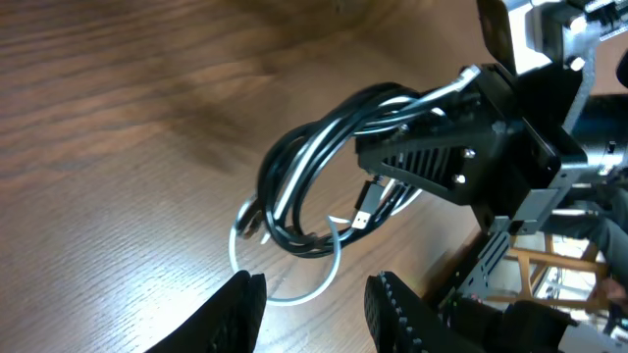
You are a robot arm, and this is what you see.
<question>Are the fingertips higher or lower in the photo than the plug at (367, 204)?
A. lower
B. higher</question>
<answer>A</answer>
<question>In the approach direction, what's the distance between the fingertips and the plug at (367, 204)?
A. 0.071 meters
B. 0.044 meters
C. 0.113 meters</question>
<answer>C</answer>
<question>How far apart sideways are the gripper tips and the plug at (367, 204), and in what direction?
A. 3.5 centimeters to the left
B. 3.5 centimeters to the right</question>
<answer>B</answer>
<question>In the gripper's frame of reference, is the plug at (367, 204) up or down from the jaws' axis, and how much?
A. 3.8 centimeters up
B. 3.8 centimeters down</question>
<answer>B</answer>
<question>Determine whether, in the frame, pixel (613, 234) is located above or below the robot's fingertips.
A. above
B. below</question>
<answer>A</answer>
